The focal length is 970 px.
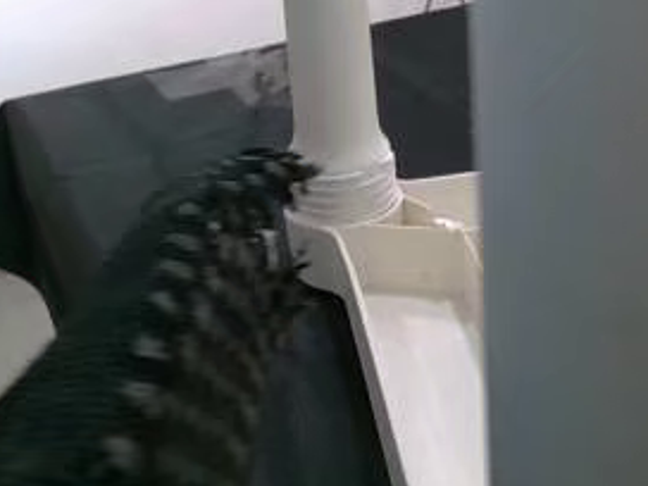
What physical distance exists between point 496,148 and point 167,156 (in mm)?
537

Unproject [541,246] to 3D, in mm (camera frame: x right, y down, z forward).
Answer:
(15, 0, 63)

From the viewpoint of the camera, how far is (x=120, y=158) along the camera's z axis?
0.60 meters

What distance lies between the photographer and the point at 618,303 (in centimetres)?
6.1

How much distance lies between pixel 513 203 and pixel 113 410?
30 millimetres

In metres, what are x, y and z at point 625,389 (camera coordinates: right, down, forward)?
(0.020, 0.010, 0.063)

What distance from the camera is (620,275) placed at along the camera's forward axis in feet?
0.20

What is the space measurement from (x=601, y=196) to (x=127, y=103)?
0.64 metres

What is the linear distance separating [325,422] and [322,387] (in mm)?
20

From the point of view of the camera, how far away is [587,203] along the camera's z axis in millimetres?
60

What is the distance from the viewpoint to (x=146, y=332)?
7.1 centimetres

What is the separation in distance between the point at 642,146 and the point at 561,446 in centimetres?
2.4

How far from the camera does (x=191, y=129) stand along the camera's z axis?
0.62 m

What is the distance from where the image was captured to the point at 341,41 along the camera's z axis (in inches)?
15.82

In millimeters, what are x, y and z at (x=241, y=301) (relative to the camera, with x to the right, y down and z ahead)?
(-6, 5, 82)

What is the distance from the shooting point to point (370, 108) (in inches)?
16.77

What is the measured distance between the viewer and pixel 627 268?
6.0cm
